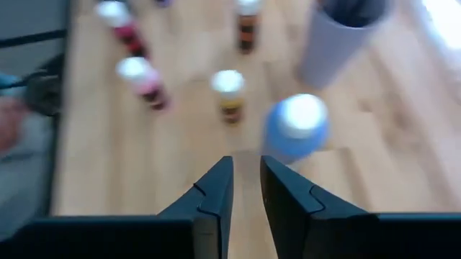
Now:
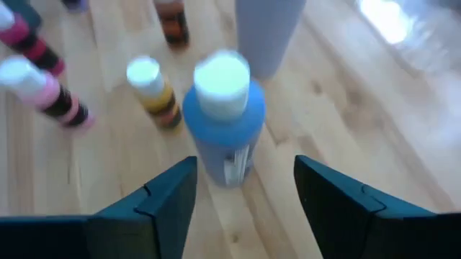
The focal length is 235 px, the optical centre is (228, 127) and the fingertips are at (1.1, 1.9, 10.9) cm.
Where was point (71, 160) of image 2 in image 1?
[153, 136]
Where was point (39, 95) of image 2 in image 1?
[144, 86]
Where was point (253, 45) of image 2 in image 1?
[315, 63]
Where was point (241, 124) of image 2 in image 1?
[305, 143]
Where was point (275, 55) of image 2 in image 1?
[333, 73]
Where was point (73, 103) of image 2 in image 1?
[163, 92]
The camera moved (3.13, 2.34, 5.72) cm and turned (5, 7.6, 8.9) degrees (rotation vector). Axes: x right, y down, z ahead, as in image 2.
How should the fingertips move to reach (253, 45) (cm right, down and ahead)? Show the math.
In image 1: (315, 63)
Lens distortion: small
With the camera's turn undone = (315, 63) rotated by (-5, -7.6, -8.9) degrees = (271, 77)
Disparity in y = 77 - 45 = 32 px
Pixels from centre = 77 - 127 = -50 px
Depth = (focal length * move down - pixels from centre * move ahead) / disparity = (235 * 2.34 - (-50) * 5.72) / 32 = (549.9 - (-286)) / 32 = 835.9 / 32 = 26.1 cm
Right of the camera = (x - centre x) * depth / focal length = (253 - 228) * 26.1 / 235 = 2.8 cm
Down from the camera = (y - centre y) * depth / focal length = (45 - 127) * 26.1 / 235 = -9.1 cm
Offset = (right, down, depth) - fingertips = (2.8, -9.1, 26.1) - (1.1, 1.9, 10.9) = (1.7, -11.0, 15.2) cm
Between the fingers? no
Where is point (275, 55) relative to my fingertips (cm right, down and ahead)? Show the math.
In image 1: (333, 73)
Lens distortion: small
With the camera's turn undone = (333, 73) rotated by (-5, -7.6, -8.9) degrees = (289, 84)
Disparity in y = 84 - 55 = 29 px
Pixels from centre = 84 - 127 = -43 px
Depth = (focal length * move down - pixels from centre * move ahead) / disparity = (235 * 2.34 - (-43) * 5.72) / 29 = (549.9 - (-245.96)) / 29 = 795.86 / 29 = 27.4 cm
Right of the camera = (x - centre x) * depth / focal length = (275 - 228) * 27.4 / 235 = 5.5 cm
Down from the camera = (y - centre y) * depth / focal length = (55 - 127) * 27.4 / 235 = -8.4 cm
Offset = (right, down, depth) - fingertips = (5.5, -8.4, 27.4) - (1.1, 1.9, 10.9) = (4.4, -10.3, 16.5) cm
Between the fingers? no
